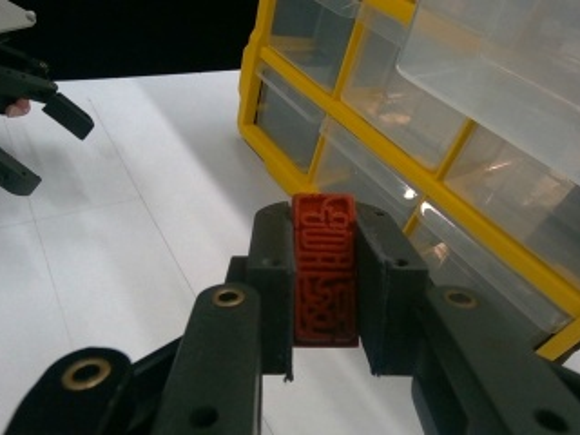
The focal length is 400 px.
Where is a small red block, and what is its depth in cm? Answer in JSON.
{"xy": [323, 269], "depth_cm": 9.6}
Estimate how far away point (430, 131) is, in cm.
28.4
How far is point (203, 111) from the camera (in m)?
0.521
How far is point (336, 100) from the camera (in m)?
0.347
